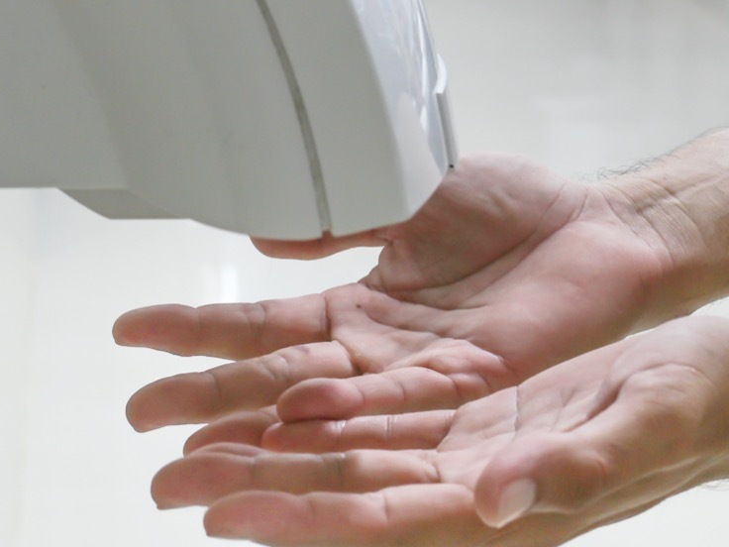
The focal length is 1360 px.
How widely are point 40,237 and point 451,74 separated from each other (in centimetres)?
101

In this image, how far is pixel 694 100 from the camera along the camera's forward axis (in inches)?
104

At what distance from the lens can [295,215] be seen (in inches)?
14.0

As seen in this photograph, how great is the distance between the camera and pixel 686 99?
2645 mm

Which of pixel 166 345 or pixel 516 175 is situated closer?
pixel 166 345

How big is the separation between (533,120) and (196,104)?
222 centimetres

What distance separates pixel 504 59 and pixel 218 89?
8.70ft

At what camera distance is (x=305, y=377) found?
2.18 feet

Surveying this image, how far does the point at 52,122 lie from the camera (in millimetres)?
344

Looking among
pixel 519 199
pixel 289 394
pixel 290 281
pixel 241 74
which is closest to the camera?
pixel 241 74

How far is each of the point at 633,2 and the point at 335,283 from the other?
1.89 m

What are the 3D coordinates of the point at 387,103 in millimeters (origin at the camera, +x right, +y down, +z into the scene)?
(6, -43, 341)

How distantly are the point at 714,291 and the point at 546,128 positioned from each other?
162 cm

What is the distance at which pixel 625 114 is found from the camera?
2.56 meters

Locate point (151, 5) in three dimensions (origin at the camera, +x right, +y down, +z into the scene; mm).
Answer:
(-52, -65, 330)

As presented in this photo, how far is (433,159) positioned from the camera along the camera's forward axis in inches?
14.7

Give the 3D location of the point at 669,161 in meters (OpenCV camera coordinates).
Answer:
(0.21, -0.08, 0.94)

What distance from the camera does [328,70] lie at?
33cm

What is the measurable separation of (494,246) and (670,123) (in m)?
1.75

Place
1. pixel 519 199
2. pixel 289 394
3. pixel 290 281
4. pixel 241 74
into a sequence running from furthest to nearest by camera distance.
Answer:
pixel 290 281, pixel 519 199, pixel 289 394, pixel 241 74

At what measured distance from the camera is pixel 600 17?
3300 mm

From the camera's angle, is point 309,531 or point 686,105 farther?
point 686,105

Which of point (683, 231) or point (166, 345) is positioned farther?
point (683, 231)
